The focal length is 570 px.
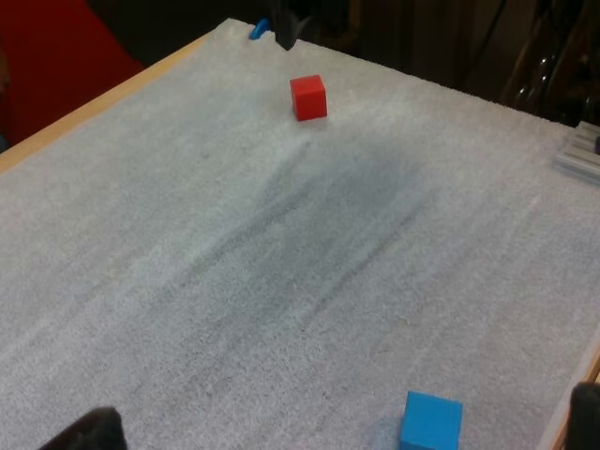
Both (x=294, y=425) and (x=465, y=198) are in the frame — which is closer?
(x=294, y=425)

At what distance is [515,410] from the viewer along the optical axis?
0.40 meters

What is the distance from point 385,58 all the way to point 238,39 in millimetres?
968

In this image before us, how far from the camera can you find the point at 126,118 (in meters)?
0.69

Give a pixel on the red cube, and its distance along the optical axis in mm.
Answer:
[308, 98], 637 mm

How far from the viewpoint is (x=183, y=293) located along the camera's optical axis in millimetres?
502

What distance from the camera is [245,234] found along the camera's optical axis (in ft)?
1.78

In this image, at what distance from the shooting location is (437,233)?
1.696 feet

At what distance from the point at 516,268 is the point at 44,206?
1.536 feet

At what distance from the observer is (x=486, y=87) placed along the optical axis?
60.24 inches

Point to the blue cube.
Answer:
[431,423]

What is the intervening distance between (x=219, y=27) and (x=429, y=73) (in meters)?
0.93

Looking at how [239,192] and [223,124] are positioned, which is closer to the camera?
[239,192]

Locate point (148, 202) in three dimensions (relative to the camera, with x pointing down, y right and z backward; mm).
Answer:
(-33, -168, -587)

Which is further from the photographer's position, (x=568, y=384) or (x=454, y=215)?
(x=454, y=215)

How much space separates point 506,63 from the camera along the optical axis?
145.0 cm

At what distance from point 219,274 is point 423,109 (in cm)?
30.2

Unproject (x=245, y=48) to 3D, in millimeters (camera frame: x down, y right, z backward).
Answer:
(-252, -91, -773)

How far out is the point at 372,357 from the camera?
440mm
